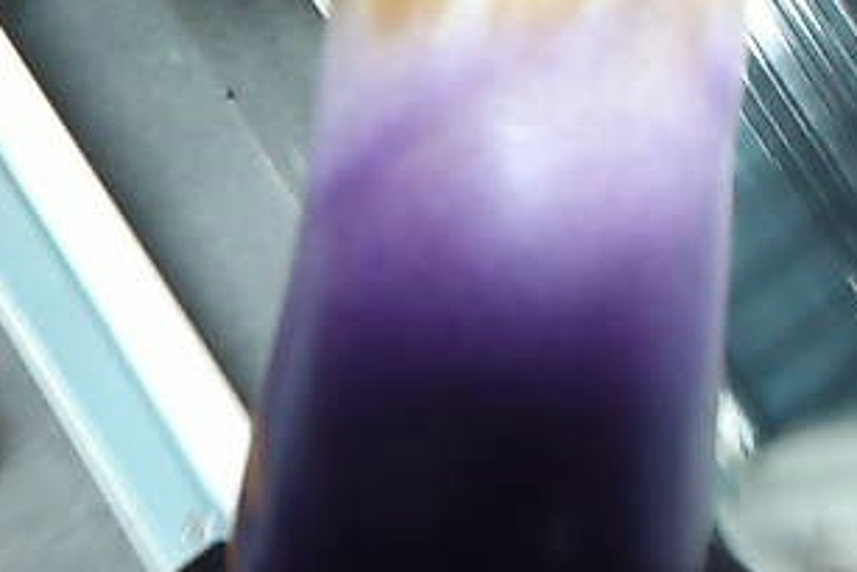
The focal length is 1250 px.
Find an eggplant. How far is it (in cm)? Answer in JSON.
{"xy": [484, 369], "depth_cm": 8.6}
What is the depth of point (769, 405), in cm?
37.0
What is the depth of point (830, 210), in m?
0.358
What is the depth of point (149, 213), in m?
0.393
